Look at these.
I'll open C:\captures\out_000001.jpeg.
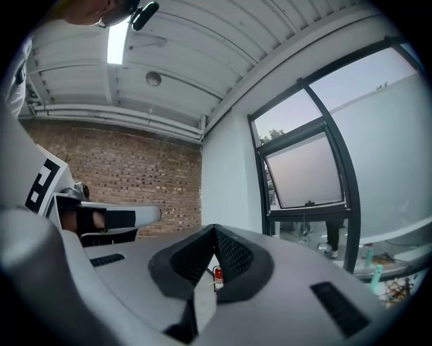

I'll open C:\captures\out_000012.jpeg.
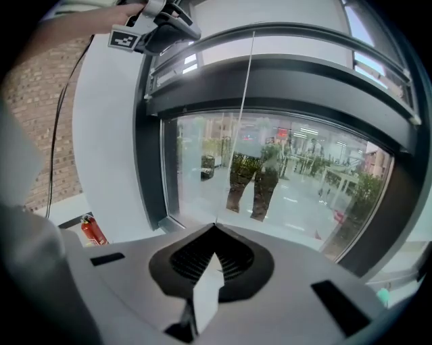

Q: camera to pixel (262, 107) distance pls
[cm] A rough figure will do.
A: 20
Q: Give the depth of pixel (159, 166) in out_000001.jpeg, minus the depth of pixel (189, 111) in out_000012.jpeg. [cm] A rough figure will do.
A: 135
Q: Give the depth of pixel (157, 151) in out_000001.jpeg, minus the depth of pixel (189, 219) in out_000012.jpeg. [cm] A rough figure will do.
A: 119
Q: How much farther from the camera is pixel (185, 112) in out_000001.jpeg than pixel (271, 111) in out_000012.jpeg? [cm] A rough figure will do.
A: 154
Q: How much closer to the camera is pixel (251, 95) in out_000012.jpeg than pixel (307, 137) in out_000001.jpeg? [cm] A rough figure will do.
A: 66
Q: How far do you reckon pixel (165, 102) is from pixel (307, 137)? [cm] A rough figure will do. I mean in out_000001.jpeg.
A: 213
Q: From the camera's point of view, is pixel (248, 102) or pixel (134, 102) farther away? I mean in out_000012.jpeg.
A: pixel (134, 102)
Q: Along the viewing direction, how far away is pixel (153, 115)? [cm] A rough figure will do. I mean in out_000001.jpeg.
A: 135
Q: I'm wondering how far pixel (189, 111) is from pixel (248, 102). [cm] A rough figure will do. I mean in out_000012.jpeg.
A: 20
